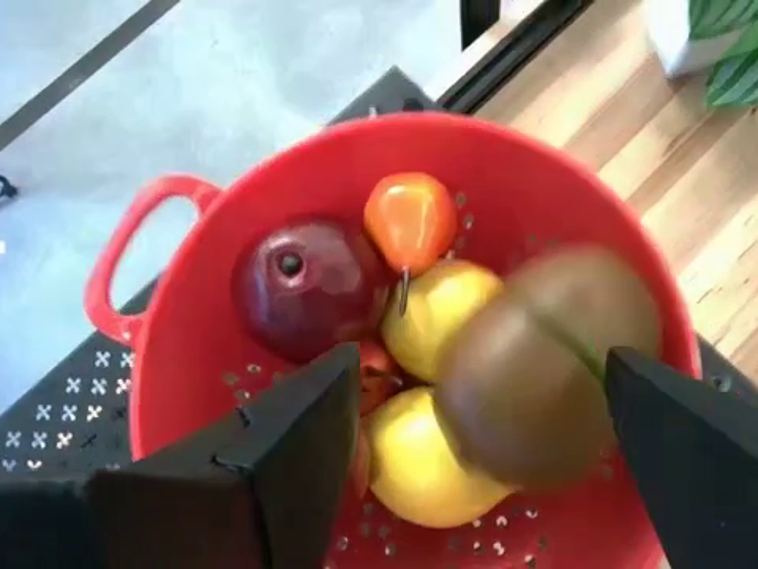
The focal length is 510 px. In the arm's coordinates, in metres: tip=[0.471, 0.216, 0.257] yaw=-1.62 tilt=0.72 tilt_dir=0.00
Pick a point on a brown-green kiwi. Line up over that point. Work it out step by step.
Brown-green kiwi: at (545, 388)
Where the gripper would land: (483, 397)
Error right in the picture ≈ 0.016 m
Error up in the picture ≈ 0.001 m
Picture right, in the arm's axes = (cos(yaw), sin(yaw)) = (cos(-1.62), sin(-1.62)) = (-0.049, -0.999)
Picture up, in the arm's axes = (-sin(yaw), cos(yaw)) = (0.999, -0.049)
Move = error right × picture right + error up × picture up = 0.016 × (-0.049, -0.999) + 0.001 × (0.999, -0.049) = (0.000, -0.016) m
New position = tip + move = (0.471, 0.216) + (0.000, -0.016) = (0.471, 0.200) m
Distance to move = √(0.000² + (-0.016)²) = 0.016 m
Already lined up (within 0.02 m)? 0.016 < 0.02, so yes
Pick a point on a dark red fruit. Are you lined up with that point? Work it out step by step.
Dark red fruit: at (307, 285)
Where the gripper would land: (483, 397)
Error right in the picture ≈ -0.048 m
Error up in the picture ≈ 0.031 m
Picture right, in the arm's axes = (cos(yaw), sin(yaw)) = (cos(-1.62), sin(-1.62)) = (-0.049, -0.999)
Picture up, in the arm's axes = (-sin(yaw), cos(yaw)) = (0.999, -0.049)
Move = error right × picture right + error up × picture up = -0.048 × (-0.049, -0.999) + 0.031 × (0.999, -0.049) = (0.033, 0.046) m
New position = tip + move = (0.471, 0.216) + (0.033, 0.046) = (0.504, 0.262) m
Distance to move = √(0.033² + 0.046²) = 0.057 m
Lined up (within 0.02 m)? 0.057 ≥ 0.02, so no
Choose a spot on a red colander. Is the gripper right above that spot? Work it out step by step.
Red colander: at (168, 342)
Where the gripper would land: (483, 397)
Error right in the picture ≈ -0.092 m
Error up in the picture ≈ 0.018 m
Picture right, in the arm's axes = (cos(yaw), sin(yaw)) = (cos(-1.62), sin(-1.62)) = (-0.049, -0.999)
Picture up, in the arm's axes = (-sin(yaw), cos(yaw)) = (0.999, -0.049)
Move = error right × picture right + error up × picture up = -0.092 × (-0.049, -0.999) + 0.018 × (0.999, -0.049) = (0.022, 0.091) m
New position = tip + move = (0.471, 0.216) + (0.022, 0.091) = (0.493, 0.307) m
Distance to move = √(0.022² + 0.091²) = 0.094 m
Lined up (within 0.02 m)? 0.094 ≥ 0.02, so no
